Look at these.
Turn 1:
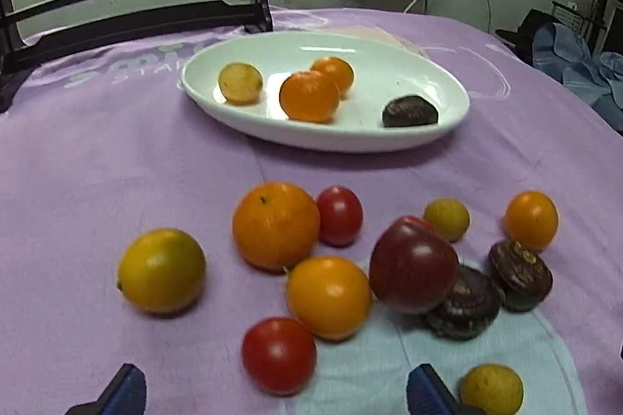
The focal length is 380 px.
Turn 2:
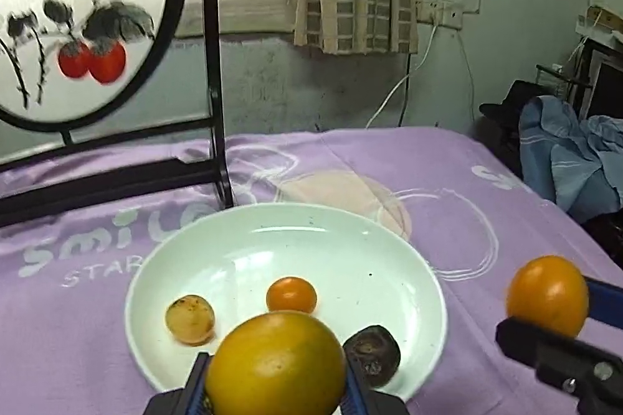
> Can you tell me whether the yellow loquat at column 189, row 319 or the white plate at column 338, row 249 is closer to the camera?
the yellow loquat
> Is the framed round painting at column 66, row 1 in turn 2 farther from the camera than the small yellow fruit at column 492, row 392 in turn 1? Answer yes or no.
yes
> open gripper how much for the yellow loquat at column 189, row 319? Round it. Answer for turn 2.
0.04m
